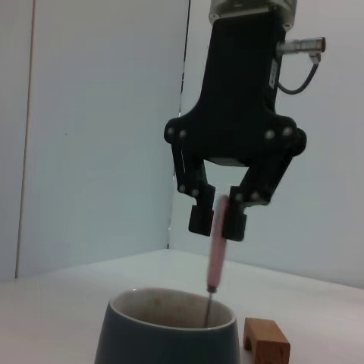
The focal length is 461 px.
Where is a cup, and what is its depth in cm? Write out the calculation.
Position in the image: (165, 342)
Opposite edges: (102, 325), (236, 325)
Apparent span = 236 - 102 = 134 px
True span ≈ 8.3 cm
Distance from the camera = focal length × true span / apparent span = 461 × 8.3 / 134 = 28.6 cm
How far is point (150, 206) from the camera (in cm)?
91.5
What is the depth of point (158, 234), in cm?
94.9
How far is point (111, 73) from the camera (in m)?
0.777
